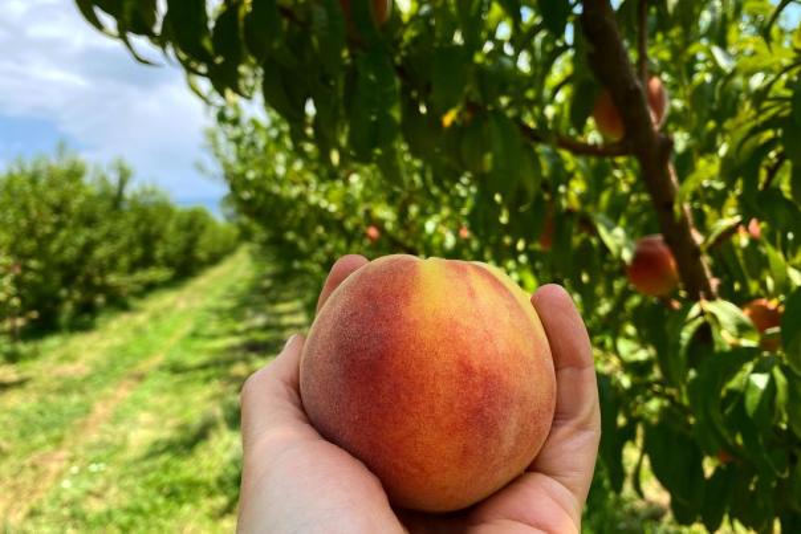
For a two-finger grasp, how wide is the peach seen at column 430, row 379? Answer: 7.8 centimetres
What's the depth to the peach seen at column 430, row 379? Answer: It's about 26.3 centimetres away.
